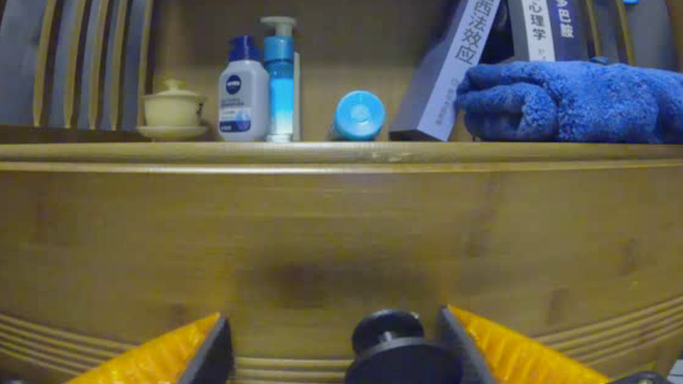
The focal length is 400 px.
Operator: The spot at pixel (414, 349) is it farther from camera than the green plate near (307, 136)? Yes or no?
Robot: Can't see any green plate
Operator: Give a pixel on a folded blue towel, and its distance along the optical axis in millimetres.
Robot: (589, 101), 190 millimeters
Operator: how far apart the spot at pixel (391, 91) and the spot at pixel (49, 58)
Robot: 419 millimeters
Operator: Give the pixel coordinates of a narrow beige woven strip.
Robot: Can't see any narrow beige woven strip
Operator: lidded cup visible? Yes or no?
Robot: Yes
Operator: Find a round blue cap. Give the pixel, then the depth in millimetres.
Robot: (359, 114), 246 millimeters
